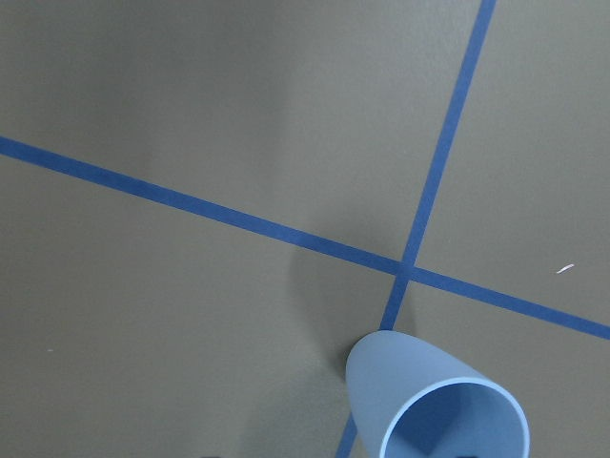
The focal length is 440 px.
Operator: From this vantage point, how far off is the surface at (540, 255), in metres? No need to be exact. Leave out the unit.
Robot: 0.32
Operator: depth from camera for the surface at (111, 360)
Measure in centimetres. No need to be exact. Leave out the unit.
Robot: 28
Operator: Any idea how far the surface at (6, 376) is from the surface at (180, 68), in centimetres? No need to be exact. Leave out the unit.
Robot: 22
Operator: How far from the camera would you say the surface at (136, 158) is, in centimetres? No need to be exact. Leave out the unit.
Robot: 27
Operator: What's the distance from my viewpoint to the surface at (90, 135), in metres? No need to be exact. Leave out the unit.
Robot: 0.27
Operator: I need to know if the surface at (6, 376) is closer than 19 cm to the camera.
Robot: no
